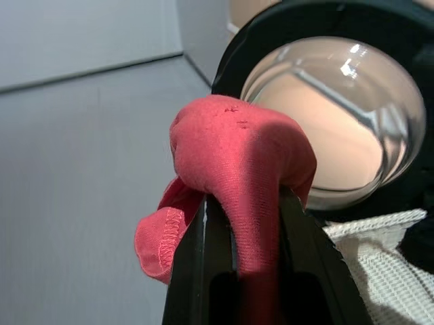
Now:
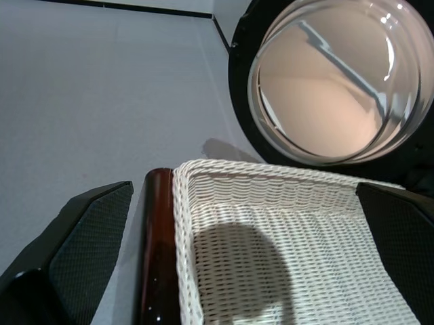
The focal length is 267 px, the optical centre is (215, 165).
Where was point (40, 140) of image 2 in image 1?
[56, 236]
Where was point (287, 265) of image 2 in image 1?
out of view
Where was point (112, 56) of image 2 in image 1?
[102, 127]
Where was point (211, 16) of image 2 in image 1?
[182, 54]
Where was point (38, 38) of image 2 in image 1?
[30, 131]
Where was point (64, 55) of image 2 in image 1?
[58, 141]
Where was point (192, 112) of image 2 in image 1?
hidden
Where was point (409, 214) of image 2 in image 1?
on the gripper
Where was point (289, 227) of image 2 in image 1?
hidden
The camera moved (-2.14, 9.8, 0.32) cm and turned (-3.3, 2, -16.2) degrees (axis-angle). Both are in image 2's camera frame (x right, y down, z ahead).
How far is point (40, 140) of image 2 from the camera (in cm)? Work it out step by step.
In image 1: (56, 236)
Lens distortion: small
Corrected for the turn = (56, 236) rotated by (3.3, -2, 16.2) degrees = (33, 173)
Disparity in y = 173 - 140 = 33 px
Pixels from centre = 173 - 165 = 8 px
Depth = (focal length * move down - pixels from centre * move ahead) / disparity = (267 * 9.8 - 8 * 0.32) / 33 = (2616.6 - 2.56) / 33 = 2614.04 / 33 = 79.2 cm
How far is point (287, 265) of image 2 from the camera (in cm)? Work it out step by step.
In image 1: out of view, so can't triangulate
Depth ≈ 32.8 cm
